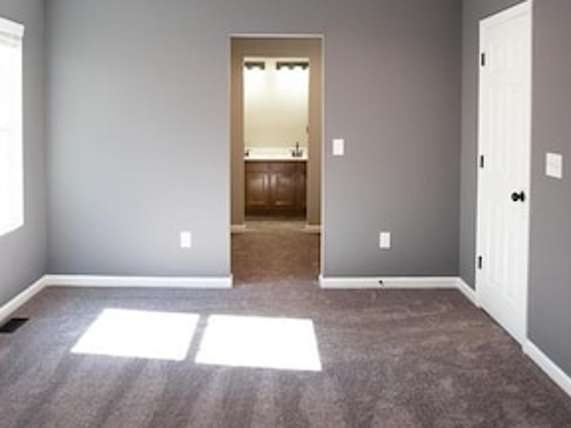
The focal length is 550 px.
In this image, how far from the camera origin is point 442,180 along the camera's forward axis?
461cm

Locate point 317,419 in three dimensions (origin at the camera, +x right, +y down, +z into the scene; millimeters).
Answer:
(150, 940, 2759)

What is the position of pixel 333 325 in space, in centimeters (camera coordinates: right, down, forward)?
(33, 73, 390)

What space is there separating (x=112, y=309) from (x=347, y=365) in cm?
184

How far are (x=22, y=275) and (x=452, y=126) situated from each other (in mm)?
3615

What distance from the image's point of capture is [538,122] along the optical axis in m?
3.20

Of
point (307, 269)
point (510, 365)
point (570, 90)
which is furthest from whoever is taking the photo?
point (307, 269)

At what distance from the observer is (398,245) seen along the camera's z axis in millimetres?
4690

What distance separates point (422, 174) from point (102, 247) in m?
2.75

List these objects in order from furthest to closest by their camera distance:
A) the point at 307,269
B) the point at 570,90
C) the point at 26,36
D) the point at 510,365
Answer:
the point at 307,269 > the point at 26,36 > the point at 510,365 > the point at 570,90

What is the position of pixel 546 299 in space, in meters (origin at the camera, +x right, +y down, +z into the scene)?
(1.49, 0.46, 3.25)

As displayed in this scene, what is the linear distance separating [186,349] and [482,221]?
91.9 inches

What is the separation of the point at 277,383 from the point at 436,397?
2.71 feet

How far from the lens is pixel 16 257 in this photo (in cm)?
415

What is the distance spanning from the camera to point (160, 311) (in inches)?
163

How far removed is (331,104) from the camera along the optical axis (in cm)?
444

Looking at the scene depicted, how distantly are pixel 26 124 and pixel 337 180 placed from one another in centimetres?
250

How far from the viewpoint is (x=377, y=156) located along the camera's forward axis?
179 inches

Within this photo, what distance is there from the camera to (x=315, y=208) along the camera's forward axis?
6848 millimetres

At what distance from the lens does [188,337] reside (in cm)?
368

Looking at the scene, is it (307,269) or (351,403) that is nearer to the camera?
(351,403)
